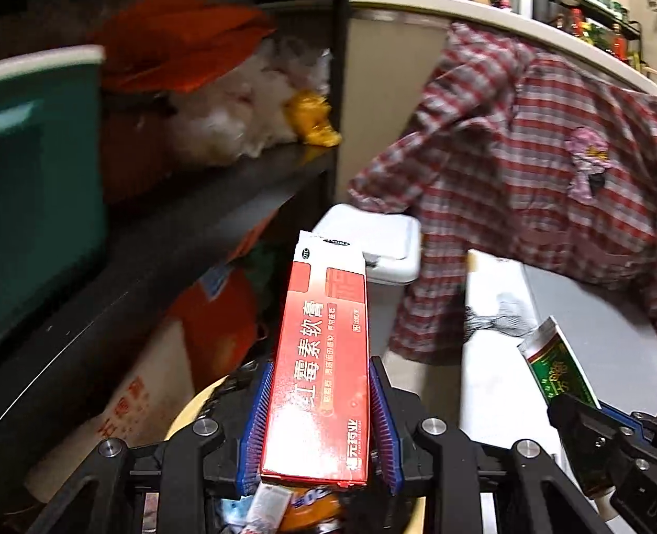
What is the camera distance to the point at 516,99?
20.01 inches

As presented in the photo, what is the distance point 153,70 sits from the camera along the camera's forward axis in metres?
0.232

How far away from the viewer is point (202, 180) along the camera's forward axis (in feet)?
1.265

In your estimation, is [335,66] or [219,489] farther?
[335,66]

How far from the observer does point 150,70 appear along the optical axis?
229 mm

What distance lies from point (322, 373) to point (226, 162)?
0.396m

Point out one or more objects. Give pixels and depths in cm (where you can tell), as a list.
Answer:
- tube (558, 363)
- black shelf (163, 236): 25.5 cm

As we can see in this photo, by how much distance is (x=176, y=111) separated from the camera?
1.115 feet

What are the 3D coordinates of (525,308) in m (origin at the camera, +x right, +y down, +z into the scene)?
(0.332, 0.065, 0.468)

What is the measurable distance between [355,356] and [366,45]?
65.2 cm

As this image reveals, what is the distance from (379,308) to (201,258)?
34.5 centimetres

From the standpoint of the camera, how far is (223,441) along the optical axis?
7.3cm

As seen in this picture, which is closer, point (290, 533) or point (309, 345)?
point (309, 345)

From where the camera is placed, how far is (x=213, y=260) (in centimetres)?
29.0

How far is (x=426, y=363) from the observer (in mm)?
763

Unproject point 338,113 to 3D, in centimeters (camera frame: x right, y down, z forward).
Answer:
(2.2, -31.6, 61.3)

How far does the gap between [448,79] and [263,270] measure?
0.559 metres

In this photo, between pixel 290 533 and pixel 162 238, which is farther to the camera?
pixel 290 533
